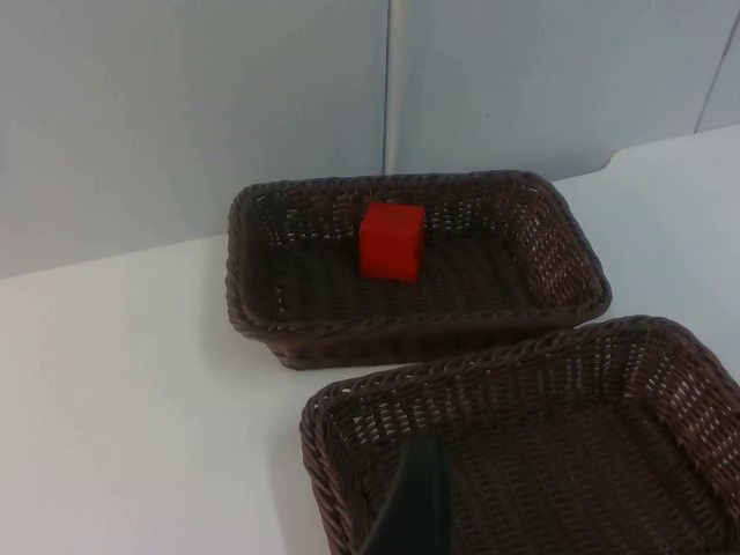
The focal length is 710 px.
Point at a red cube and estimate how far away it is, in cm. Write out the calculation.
Position in the image: (391, 239)
Opposite edges: (387, 278), (394, 204)
Apparent size = √((394 - 387)² + (278 - 204)²) = 74 px
Actual size ≈ 6.6 cm
Distance = focal length × actual size / apparent size = 710 × 6.6 / 74 = 63.3 cm
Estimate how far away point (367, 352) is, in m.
0.542
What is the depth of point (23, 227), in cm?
60.6
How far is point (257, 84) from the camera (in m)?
0.595
